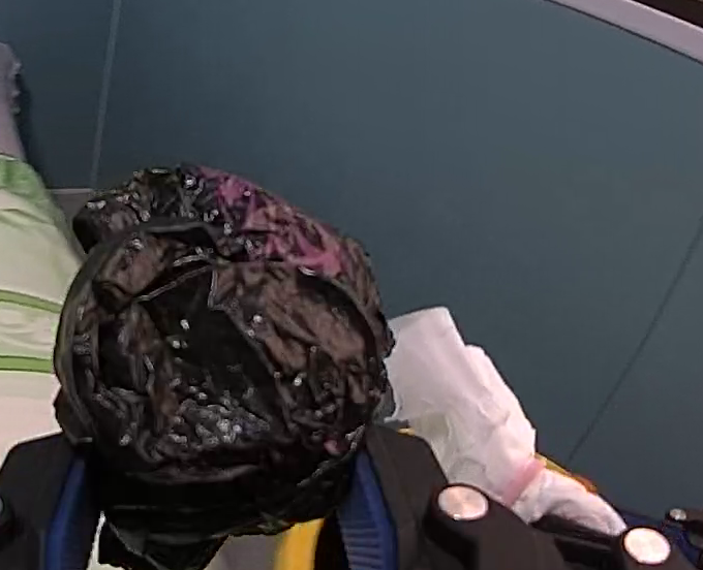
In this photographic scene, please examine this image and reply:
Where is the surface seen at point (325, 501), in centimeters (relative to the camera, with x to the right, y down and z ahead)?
(-0.3, 3.4, 9.6)

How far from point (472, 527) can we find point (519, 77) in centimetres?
55.4

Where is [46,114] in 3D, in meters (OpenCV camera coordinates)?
(-0.804, -0.455, 1.510)

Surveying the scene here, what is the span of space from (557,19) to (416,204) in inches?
10.26

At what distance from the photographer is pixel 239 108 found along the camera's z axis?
0.995m

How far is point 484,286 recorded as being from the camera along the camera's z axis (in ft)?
2.072

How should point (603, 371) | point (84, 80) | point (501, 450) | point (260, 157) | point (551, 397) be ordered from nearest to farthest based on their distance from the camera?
point (501, 450), point (603, 371), point (551, 397), point (260, 157), point (84, 80)

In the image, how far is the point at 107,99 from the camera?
5.128 feet

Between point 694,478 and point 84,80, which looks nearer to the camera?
point 694,478

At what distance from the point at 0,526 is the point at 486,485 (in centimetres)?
16.9

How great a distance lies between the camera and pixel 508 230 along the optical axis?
60.2 cm

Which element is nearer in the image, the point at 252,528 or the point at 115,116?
the point at 252,528

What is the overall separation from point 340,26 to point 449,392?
25.75 inches

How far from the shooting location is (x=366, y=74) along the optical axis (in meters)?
0.739

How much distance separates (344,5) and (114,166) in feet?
3.304

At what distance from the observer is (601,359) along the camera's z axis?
0.527 metres

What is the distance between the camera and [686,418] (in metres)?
0.461

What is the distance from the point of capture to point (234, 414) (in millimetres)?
85

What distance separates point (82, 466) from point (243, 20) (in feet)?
3.248

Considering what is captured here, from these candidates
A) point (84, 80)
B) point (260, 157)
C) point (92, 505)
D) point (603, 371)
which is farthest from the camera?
point (84, 80)

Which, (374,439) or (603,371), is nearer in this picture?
(374,439)

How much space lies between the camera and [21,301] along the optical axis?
0.478 m

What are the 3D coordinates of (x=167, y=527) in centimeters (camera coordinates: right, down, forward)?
(-2.8, 3.9, 9.3)
